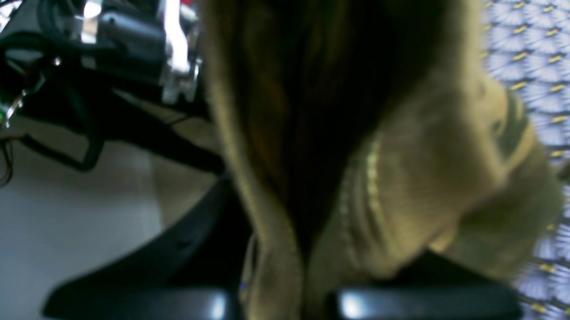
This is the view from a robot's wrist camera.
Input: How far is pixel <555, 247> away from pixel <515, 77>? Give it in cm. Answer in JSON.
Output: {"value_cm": 13.0}
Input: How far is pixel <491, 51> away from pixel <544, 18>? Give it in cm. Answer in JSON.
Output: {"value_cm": 4.4}
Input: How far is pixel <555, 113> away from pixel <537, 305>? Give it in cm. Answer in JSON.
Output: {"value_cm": 13.5}
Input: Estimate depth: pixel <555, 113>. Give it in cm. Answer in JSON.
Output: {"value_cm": 17.5}
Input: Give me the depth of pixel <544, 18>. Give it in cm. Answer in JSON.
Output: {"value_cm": 19.3}
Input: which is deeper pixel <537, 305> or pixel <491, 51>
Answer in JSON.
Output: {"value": "pixel <491, 51>"}
